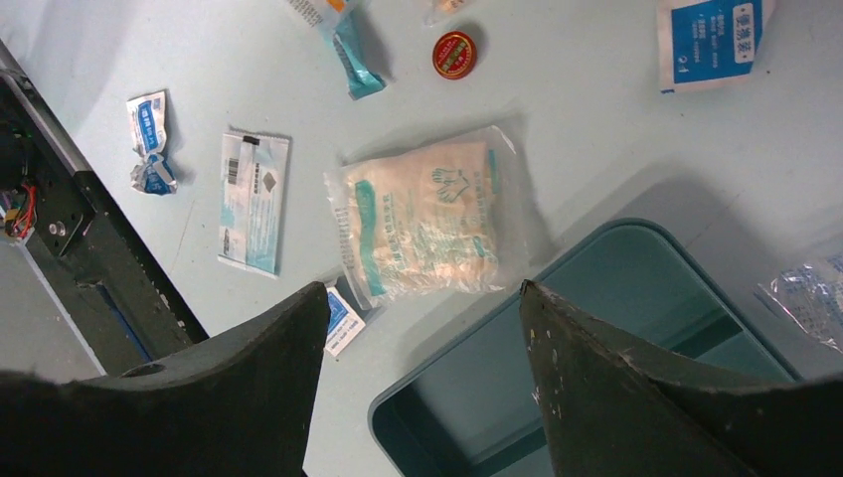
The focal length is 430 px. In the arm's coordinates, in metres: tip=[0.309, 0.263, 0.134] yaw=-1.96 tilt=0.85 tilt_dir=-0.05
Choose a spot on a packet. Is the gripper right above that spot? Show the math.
Packet: pixel (710, 29)
Spot straight below the gripper: (488, 254)
Offset right in the image ≈ 0.104 m
Offset up in the image ≈ 0.112 m
Image right, in the arm's axes = (cos(yaw), sin(yaw)) = (cos(-1.96), sin(-1.96)) = (-0.379, -0.925)
Image up, in the arm's axes = (-sin(yaw), cos(yaw)) = (0.925, -0.379)
Move = offset right · image right + offset up · image up = 0.104 · (-0.379, -0.925) + 0.112 · (0.925, -0.379) = (0.064, -0.139) m
Target = tip + move = (0.309, 0.263) + (0.064, -0.139) = (0.373, 0.124) m
Length of the move = √(0.064² + (-0.139)²) = 0.153 m
Lined up (within 0.02 m)? 0.153 ≥ 0.02, so no
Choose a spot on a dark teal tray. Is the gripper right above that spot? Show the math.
Dark teal tray: pixel (454, 419)
Spot straight below the gripper: (488, 254)
Offset right in the image ≈ -0.026 m
Offset up in the image ≈ -0.116 m
Image right, in the arm's axes = (cos(yaw), sin(yaw)) = (cos(-1.96), sin(-1.96)) = (-0.379, -0.925)
Image up, in the arm's axes = (-sin(yaw), cos(yaw)) = (0.925, -0.379)
Move = offset right · image right + offset up · image up = -0.026 · (-0.379, -0.925) + (-0.116) · (0.925, -0.379) = (-0.097, 0.068) m
Target = tip + move = (0.309, 0.263) + (-0.097, 0.068) = (0.212, 0.331) m
Length of the move = √((-0.097)² + 0.068²) = 0.118 m
Lined up (within 0.02 m)? 0.118 ≥ 0.02, so no
